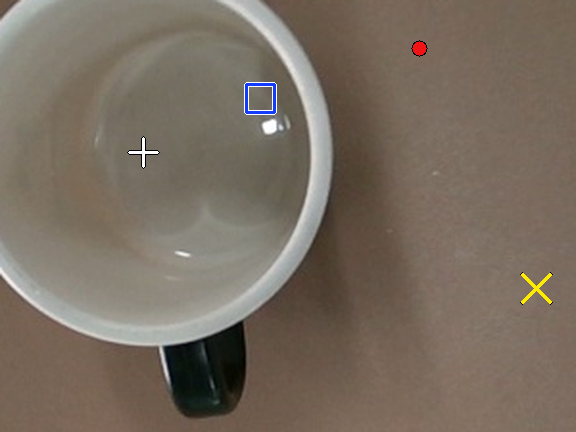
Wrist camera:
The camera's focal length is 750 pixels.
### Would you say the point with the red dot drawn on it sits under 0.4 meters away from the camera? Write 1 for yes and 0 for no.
1

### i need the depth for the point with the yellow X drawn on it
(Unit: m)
0.266 meters

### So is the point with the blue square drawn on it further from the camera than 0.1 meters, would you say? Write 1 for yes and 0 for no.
1

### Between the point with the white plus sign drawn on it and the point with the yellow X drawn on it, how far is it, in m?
0.149 meters

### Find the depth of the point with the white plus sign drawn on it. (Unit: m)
0.270 meters

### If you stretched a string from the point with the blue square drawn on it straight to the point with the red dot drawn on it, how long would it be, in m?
0.058 meters

